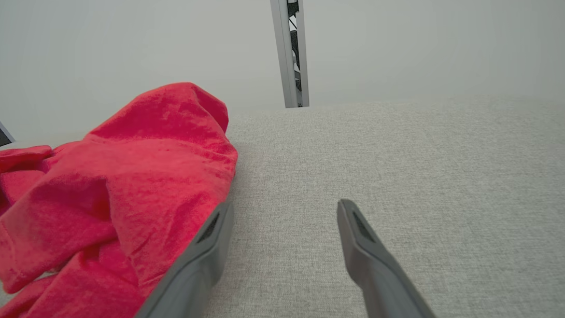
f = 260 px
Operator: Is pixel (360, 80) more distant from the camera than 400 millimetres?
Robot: Yes.
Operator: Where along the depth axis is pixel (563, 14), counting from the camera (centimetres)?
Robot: 54.0 centimetres.
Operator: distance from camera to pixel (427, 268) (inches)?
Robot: 6.1 inches.
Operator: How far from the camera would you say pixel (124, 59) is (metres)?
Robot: 0.699 metres.
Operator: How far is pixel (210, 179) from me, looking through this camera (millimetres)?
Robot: 160 millimetres.
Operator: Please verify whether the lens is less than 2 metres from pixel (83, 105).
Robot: Yes.
